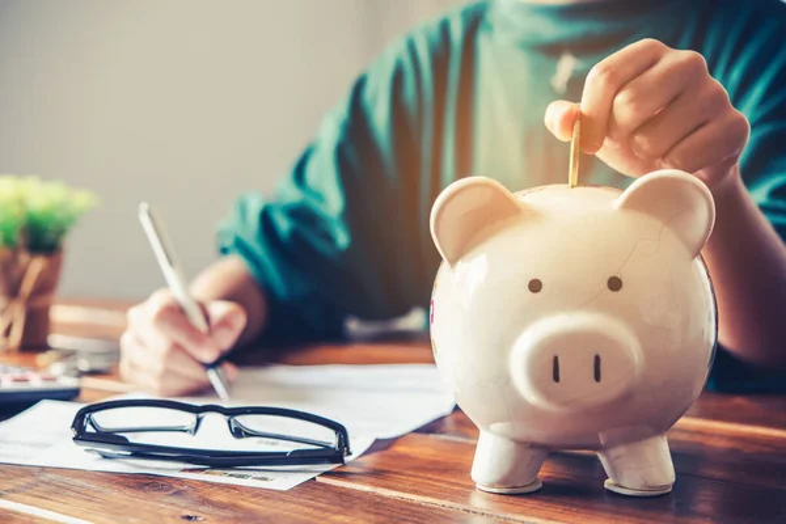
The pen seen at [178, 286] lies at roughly 81.3 centimetres from the camera.
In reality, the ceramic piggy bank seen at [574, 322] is 12.7 centimetres wide.
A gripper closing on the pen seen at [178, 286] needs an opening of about 0.9 centimetres.
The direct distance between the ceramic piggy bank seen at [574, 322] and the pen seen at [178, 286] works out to 34.2 centimetres.
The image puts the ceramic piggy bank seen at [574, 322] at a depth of 53.9 centimetres.
